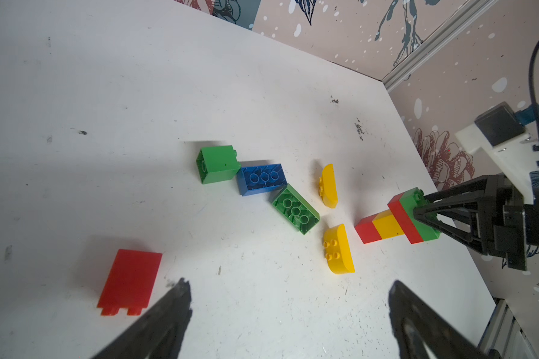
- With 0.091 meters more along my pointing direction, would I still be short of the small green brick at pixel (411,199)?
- Yes
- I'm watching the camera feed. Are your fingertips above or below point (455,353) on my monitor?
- Above
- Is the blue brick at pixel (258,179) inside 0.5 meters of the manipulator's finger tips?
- Yes
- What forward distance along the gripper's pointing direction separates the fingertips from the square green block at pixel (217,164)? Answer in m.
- Roughly 0.155 meters
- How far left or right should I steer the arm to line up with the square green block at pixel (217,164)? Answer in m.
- Left 0.081 meters
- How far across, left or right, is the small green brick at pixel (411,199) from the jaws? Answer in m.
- Right 0.173 meters
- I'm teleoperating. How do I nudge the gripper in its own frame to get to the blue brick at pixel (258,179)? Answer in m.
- Left 0.040 meters; down 0.039 meters; forward 0.177 meters
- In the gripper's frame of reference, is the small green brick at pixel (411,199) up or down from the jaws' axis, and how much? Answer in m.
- Down 0.070 meters
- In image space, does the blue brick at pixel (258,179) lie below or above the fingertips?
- Above
